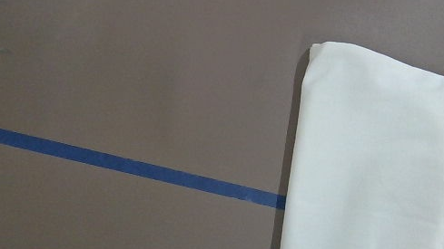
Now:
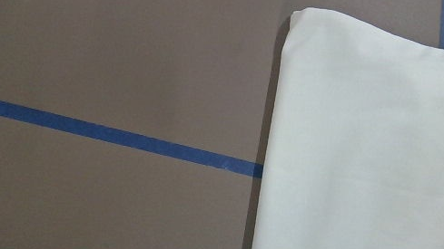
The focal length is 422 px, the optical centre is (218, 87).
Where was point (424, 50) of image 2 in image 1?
[442, 80]
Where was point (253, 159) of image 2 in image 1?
[276, 191]
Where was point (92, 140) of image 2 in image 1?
[120, 174]
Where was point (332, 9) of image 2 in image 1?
[351, 42]
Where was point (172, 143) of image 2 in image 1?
[197, 176]
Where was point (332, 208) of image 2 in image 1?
[354, 239]
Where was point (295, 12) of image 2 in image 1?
[314, 45]
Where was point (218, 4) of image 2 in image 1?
[239, 38]
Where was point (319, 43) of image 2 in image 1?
[338, 74]
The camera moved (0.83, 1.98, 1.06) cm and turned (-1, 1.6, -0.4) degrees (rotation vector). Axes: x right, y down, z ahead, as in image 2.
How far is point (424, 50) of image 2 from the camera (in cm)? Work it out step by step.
In image 1: (442, 80)
Lens distortion: small
Corrected for the turn = (442, 80) rotated by (1, -1.6, 0.4) degrees = (427, 74)
Disparity in y = 74 - 50 = 24 px
Pixels from centre = 74 - 87 = -13 px
Depth = (focal length * move down - pixels from centre * move ahead) / disparity = (422 * 1.98 - (-13) * 1.06) / 24 = (835.56 - (-13.78)) / 24 = 849.34 / 24 = 35.4 cm
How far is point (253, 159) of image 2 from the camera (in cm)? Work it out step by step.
In image 1: (276, 191)
Lens distortion: small
Corrected for the turn = (276, 191) rotated by (1, -1.6, 0.4) degrees = (263, 183)
Disparity in y = 183 - 159 = 24 px
Pixels from centre = 183 - 87 = 96 px
Depth = (focal length * move down - pixels from centre * move ahead) / disparity = (422 * 1.98 - 96 * 1.06) / 24 = (835.56 - 101.76) / 24 = 733.8 / 24 = 30.6 cm
